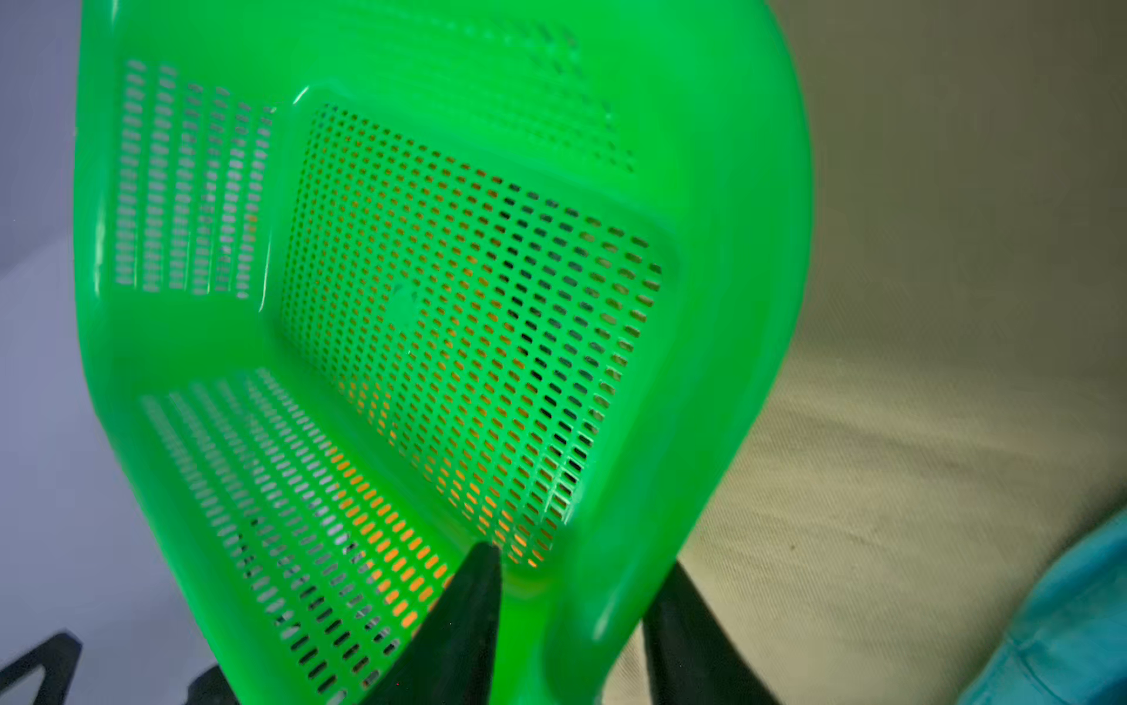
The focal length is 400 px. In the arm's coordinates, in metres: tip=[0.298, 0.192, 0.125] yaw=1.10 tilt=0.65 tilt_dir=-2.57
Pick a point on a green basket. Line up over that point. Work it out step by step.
Green basket: at (444, 228)
Spot straight below the gripper: (656, 470)
Offset right in the image ≈ -0.113 m
Offset up in the image ≈ 0.088 m
Image right, in the arm's axes = (cos(yaw), sin(yaw)) = (cos(1.10), sin(1.10)) = (0.454, 0.891)
Image up, in the arm's axes = (-sin(yaw), cos(yaw)) = (-0.891, 0.454)
Move = offset right × image right + offset up × image up = -0.113 × (0.454, 0.891) + 0.088 × (-0.891, 0.454) = (-0.130, -0.061) m
New position = tip + move = (0.298, 0.192) + (-0.130, -0.061) = (0.168, 0.131) m
Distance to move = √((-0.130)² + (-0.061)²) = 0.144 m
Lined up before moving (within 0.02 m)? 0.144 ≥ 0.02, so no
